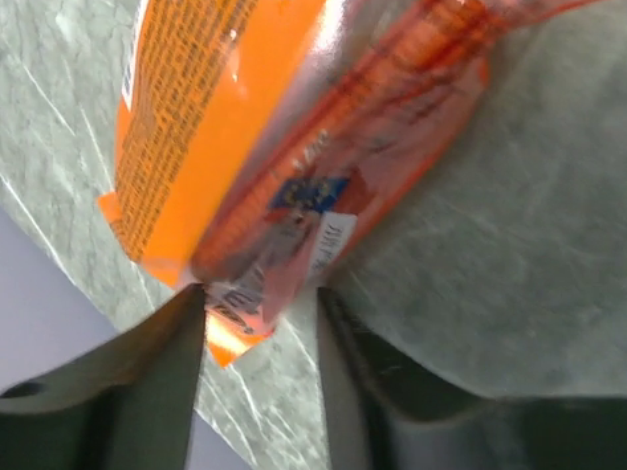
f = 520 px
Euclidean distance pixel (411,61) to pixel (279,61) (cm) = 2
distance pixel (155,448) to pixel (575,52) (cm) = 10
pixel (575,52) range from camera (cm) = 9
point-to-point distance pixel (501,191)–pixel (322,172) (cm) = 4
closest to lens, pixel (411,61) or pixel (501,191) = pixel (411,61)
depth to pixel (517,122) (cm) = 10
